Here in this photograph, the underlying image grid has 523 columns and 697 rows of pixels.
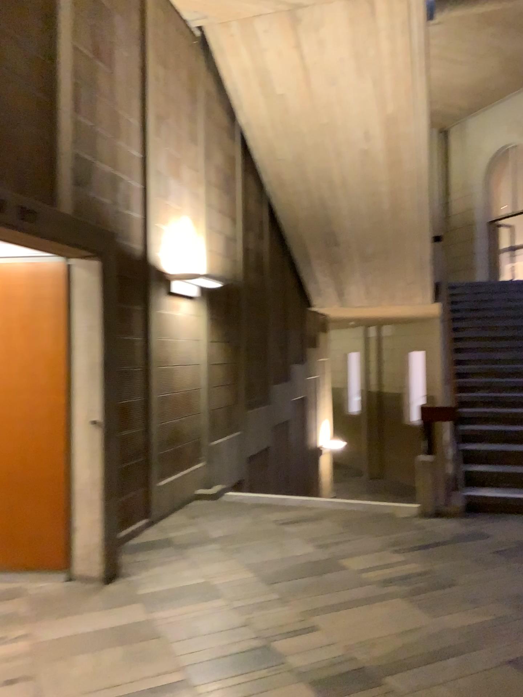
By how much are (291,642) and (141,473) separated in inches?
96.5

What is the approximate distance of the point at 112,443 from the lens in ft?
15.2

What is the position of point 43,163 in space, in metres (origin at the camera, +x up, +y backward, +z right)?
(1.15, -3.76, -1.40)

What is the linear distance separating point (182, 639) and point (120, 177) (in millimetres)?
3488

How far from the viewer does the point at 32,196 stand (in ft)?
12.0

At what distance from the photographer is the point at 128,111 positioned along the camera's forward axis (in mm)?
4930

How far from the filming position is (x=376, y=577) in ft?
12.1

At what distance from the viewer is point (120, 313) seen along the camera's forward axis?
474 cm

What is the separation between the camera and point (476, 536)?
448 cm

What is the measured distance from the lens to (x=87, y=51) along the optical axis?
14.1 ft

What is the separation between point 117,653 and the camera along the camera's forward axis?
2.78 metres

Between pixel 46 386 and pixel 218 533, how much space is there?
187cm

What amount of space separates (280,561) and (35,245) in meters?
2.59

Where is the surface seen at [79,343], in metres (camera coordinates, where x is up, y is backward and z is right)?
(-0.01, -3.68, -1.15)

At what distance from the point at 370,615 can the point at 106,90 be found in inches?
164

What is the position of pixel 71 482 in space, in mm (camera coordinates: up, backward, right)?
(-892, -3678, -1199)

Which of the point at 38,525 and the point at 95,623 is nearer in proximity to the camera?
the point at 95,623

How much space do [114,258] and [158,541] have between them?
88.1 inches

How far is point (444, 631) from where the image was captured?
9.72 feet
